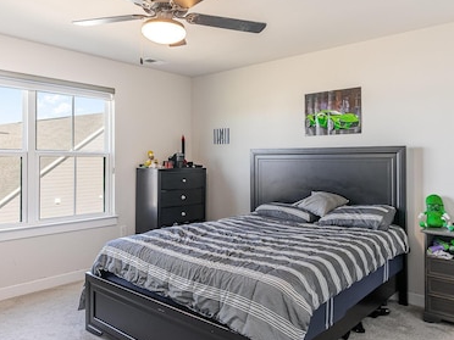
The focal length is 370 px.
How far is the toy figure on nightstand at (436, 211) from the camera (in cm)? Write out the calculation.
Edge pixels: (434, 193), (434, 228)
Actual size ≈ 30.2 cm
Size in the image = 228 - 193 = 35 px
Depth = focal length * actual size / size in the image = 370 * 30.2 / 35 = 319.3 cm
